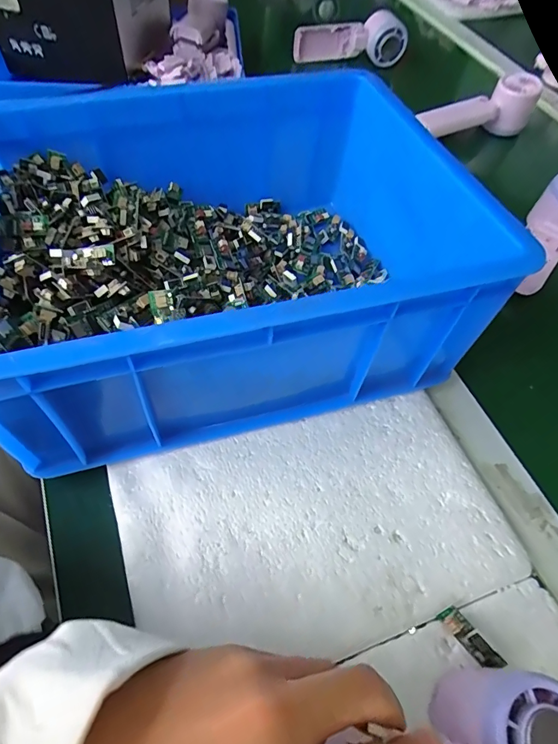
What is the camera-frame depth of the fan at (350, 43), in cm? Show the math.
Edges: (293, 38), (408, 38)
Actual size parallel to the image plane ≈ 17.2 cm
Apparent size = 408 − 293 = 115 px
Focal length ≈ 430 px
Depth = focal length × actual size / apparent size = 430 × 17.2 / 115 = 64.3 cm
